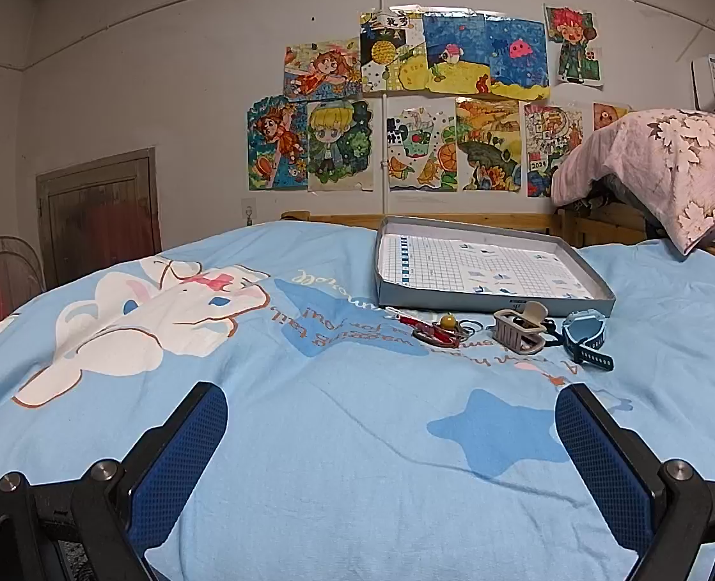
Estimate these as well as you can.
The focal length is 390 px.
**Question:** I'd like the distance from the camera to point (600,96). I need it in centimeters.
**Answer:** 125.8 cm

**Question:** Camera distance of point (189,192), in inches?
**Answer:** 61.8 in

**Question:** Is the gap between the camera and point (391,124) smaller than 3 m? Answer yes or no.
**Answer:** yes

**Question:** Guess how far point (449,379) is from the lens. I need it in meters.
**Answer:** 0.307 m

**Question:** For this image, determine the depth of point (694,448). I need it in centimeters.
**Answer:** 19.0 cm

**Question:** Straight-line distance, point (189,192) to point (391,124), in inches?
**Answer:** 35.4 in

